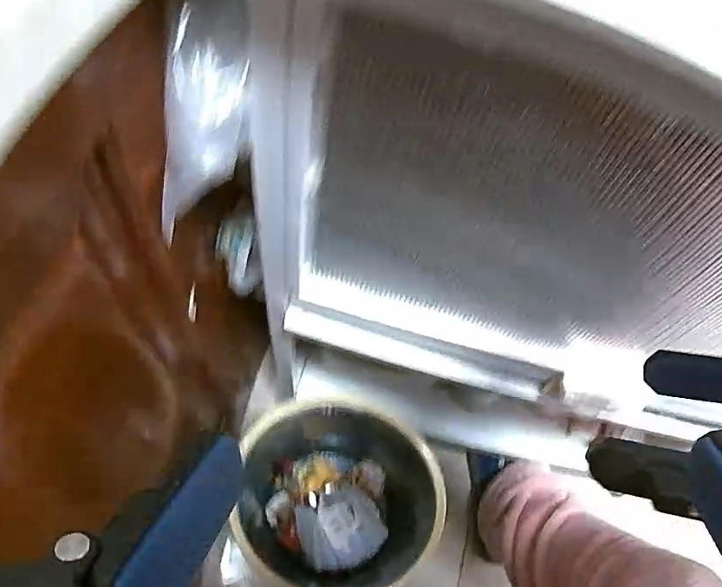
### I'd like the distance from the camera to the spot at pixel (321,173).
30.6 cm

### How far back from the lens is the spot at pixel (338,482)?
69.9 cm

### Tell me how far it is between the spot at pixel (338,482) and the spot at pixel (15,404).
55.5 cm

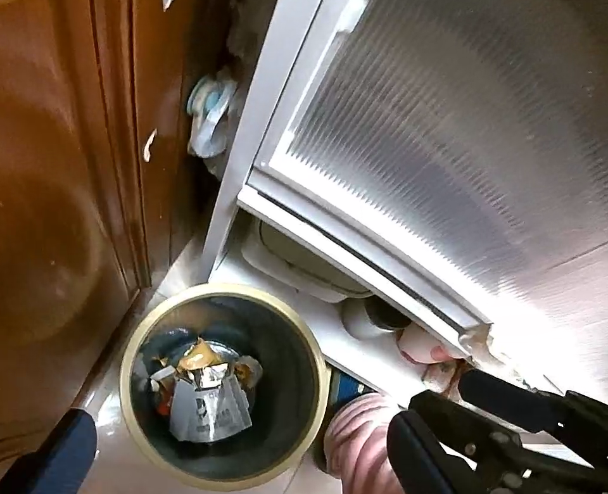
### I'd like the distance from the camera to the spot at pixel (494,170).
21.2 cm

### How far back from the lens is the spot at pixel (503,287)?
28.3 cm

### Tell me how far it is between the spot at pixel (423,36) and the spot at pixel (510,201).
11.4 cm

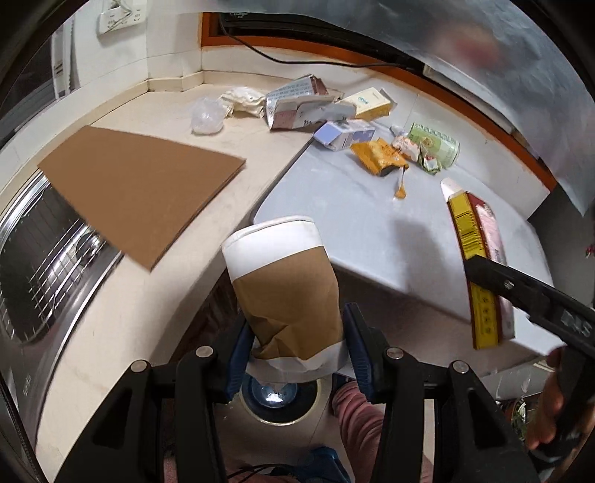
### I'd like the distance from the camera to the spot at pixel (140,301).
15.3 cm

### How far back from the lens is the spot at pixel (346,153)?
32.0 cm

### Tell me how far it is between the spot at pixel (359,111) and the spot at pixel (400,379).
38.4 cm

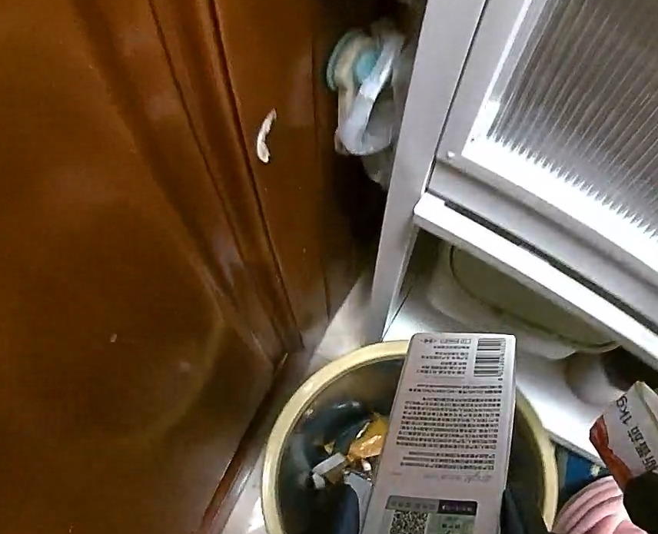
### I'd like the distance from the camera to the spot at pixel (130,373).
20.2 cm

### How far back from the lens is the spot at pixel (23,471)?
14.3 cm

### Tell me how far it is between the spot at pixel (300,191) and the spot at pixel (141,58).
16.3 cm

